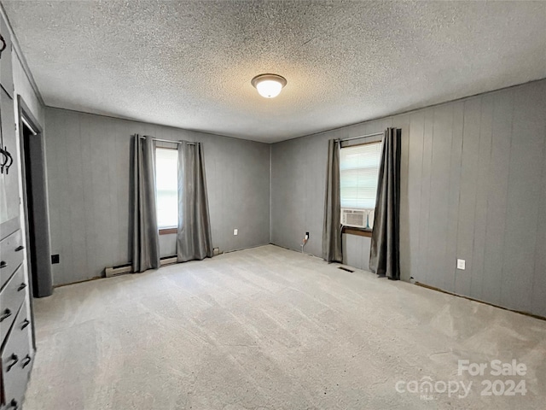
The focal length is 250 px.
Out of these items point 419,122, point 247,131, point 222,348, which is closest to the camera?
point 222,348

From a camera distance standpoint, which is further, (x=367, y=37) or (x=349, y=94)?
(x=349, y=94)

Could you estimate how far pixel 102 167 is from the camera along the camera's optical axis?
3510 millimetres

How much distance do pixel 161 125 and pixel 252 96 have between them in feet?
6.51

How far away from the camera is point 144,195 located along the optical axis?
373cm

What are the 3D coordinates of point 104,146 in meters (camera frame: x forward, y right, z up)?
(3.51, -2.41, 0.84)

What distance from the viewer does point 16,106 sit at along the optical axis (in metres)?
1.83

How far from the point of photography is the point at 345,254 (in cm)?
414

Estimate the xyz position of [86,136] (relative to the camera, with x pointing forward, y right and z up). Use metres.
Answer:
(3.37, -2.56, 0.94)

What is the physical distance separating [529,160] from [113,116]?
500cm

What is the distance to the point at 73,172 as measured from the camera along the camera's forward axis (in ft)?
10.8

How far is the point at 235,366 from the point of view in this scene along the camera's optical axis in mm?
1779

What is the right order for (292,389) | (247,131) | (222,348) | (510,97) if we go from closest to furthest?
1. (292,389)
2. (222,348)
3. (510,97)
4. (247,131)

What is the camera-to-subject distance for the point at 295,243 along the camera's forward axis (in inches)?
199

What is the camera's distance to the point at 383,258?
3.56 m

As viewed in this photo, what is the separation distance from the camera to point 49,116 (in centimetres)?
311

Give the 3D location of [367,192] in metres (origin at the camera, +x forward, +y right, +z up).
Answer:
(3.86, 1.48, 0.19)

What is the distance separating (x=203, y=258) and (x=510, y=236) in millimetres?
4215

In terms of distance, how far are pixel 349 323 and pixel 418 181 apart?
2.09 m

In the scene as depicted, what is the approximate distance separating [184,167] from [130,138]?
0.90 meters

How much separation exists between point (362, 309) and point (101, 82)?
3485mm

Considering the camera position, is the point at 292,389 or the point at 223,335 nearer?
the point at 292,389
